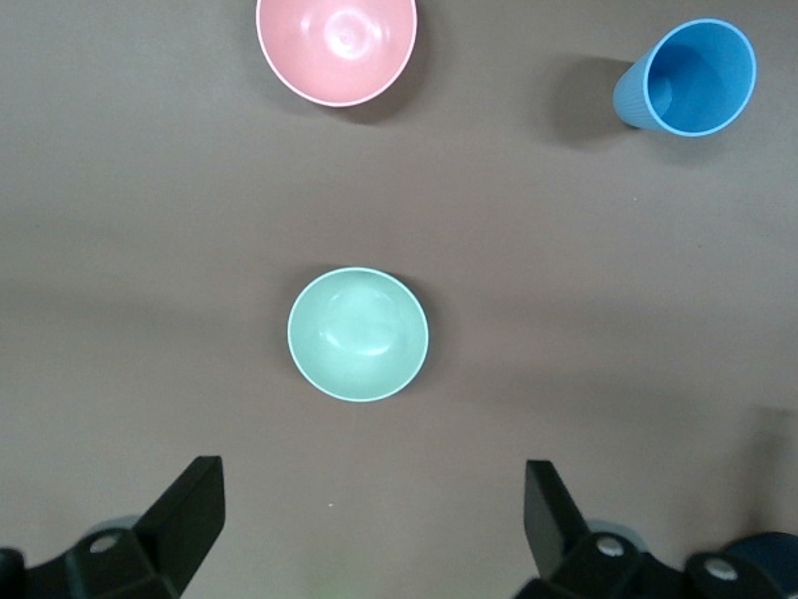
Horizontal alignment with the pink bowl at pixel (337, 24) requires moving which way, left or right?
left
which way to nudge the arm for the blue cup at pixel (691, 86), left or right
right
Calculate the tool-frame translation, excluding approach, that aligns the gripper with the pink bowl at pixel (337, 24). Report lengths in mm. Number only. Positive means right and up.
[-55, 261]
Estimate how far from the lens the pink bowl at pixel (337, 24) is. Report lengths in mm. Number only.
467
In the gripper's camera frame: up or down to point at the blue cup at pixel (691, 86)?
up
